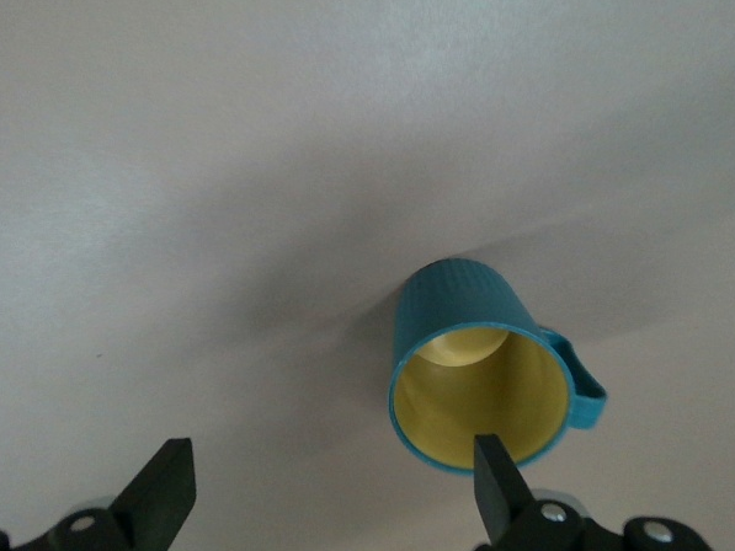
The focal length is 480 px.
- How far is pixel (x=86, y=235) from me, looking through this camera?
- Close to 30.4 cm.
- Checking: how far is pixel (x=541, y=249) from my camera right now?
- Maybe 29.1 cm.
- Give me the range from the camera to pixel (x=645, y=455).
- That's 33.9 cm.
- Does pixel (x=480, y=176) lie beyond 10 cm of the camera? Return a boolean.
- true
